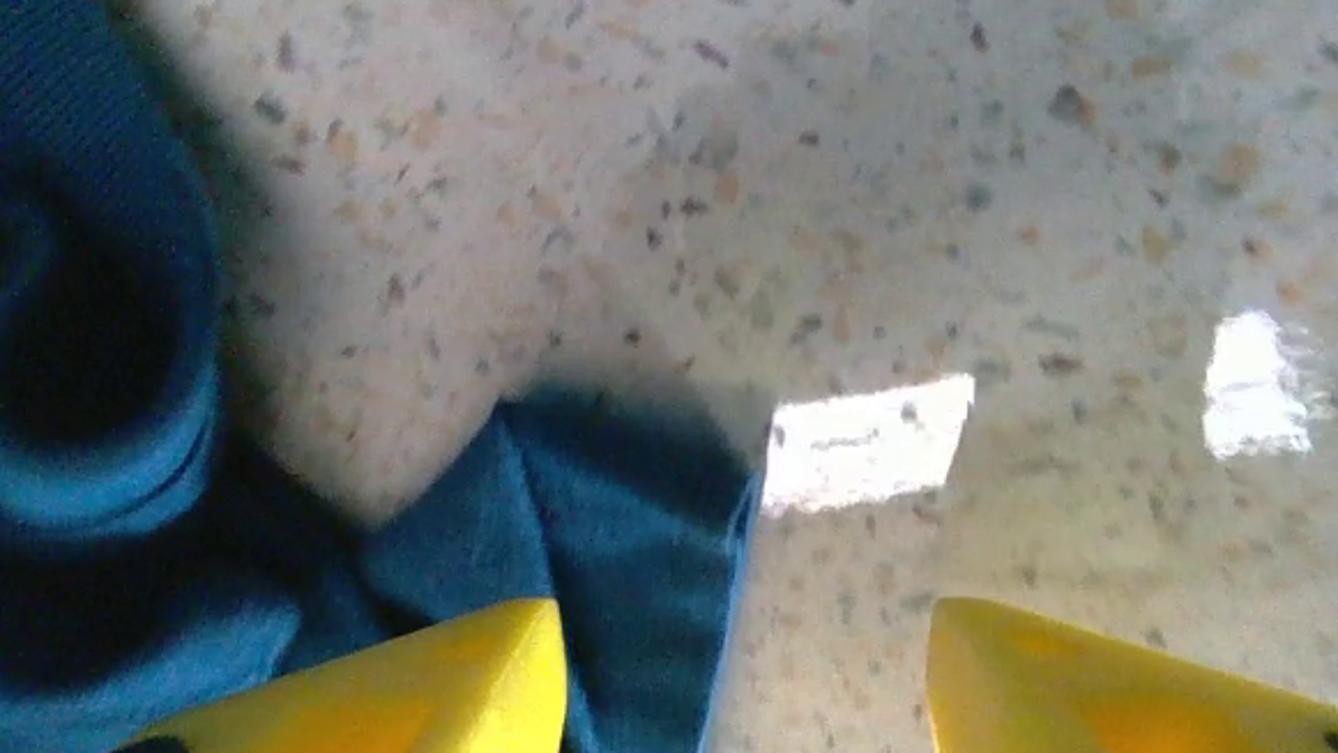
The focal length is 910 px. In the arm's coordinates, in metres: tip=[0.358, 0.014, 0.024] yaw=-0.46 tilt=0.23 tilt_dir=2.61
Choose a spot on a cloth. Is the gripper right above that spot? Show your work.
Cloth: at (166, 574)
Going straight down, the gripper lands at: (768, 563)
Gap right in the picture ≈ -0.067 m
Gap up in the picture ≈ 0.000 m
Picture right, in the arm's axes = (cos(yaw), sin(yaw)) = (cos(-0.46), sin(-0.46)) = (0.896, -0.444)
Picture up, in the arm's axes = (-sin(yaw), cos(yaw)) = (0.444, 0.896)
Move = gap right × picture right + gap up × picture up = -0.067 × (0.896, -0.444) + 0.000 × (0.444, 0.896) = (-0.060, 0.030) m
New position = tip + move = (0.358, 0.014) + (-0.060, 0.030) = (0.298, 0.044) m
Distance to move = √((-0.060)² + 0.030²) = 0.067 m
Lined up (within 0.02 m)? 0.067 ≥ 0.02, so no
